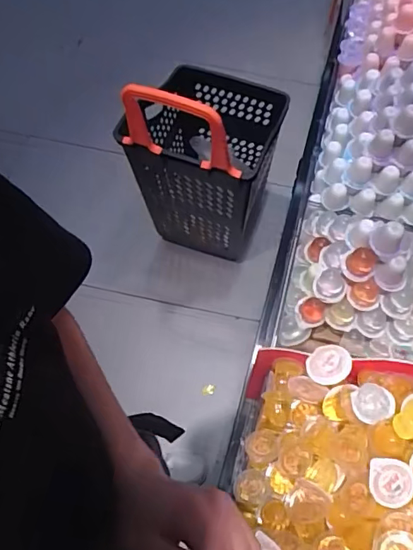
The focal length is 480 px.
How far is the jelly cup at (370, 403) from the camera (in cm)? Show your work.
Edges: (351, 403), (395, 403)
Real span ~ 5.3 cm
Span in pixels = 395 - 351 = 44 px
Depth = focal length * real span / span in pixels = 480 * 5.3 / 44 = 57.8 cm
